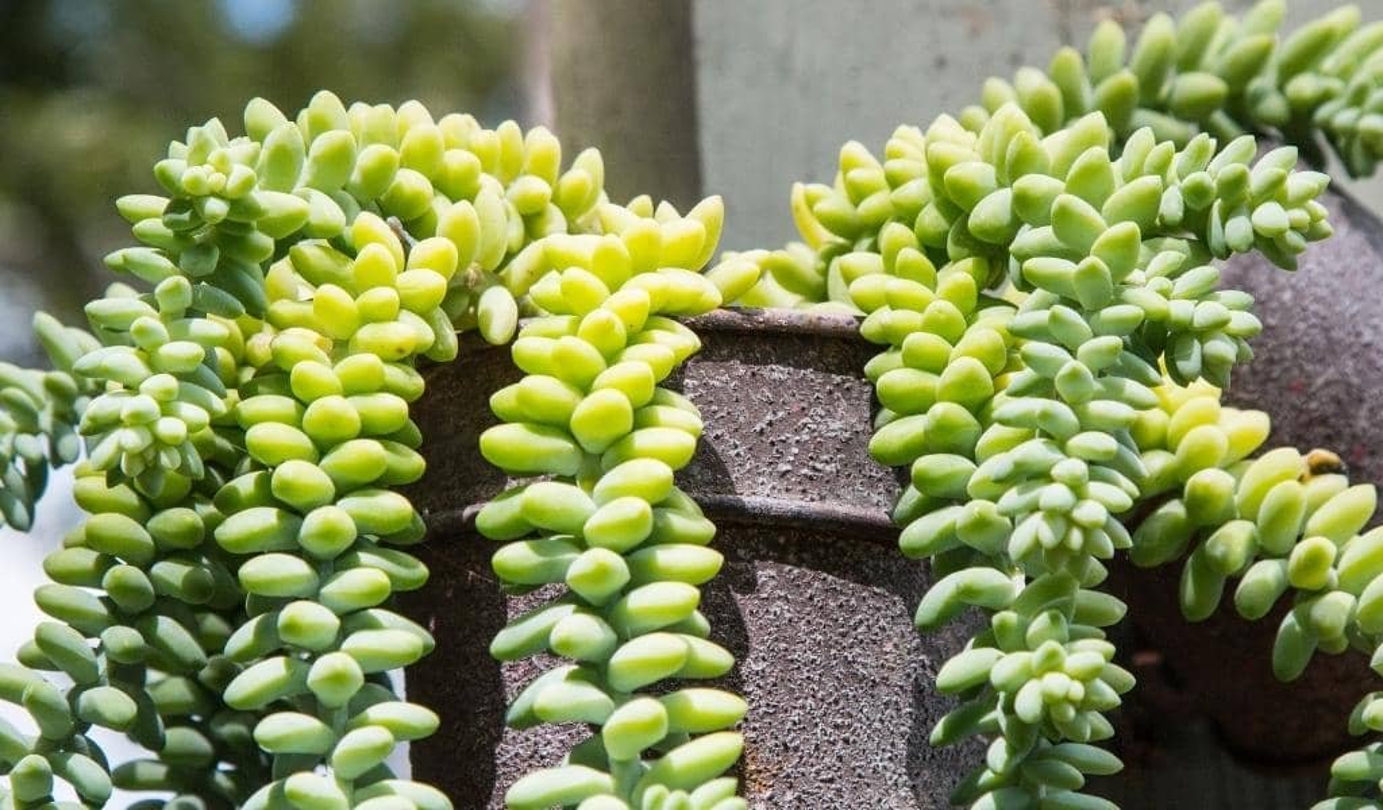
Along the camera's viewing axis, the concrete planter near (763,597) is forty-five centimetres out.
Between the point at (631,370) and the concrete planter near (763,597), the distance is six centimetres.
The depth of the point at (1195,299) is forty-two centimetres.
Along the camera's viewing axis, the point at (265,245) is forty-three centimetres out.
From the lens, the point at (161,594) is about forty-five centimetres away.
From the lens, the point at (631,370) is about forty-one centimetres away.
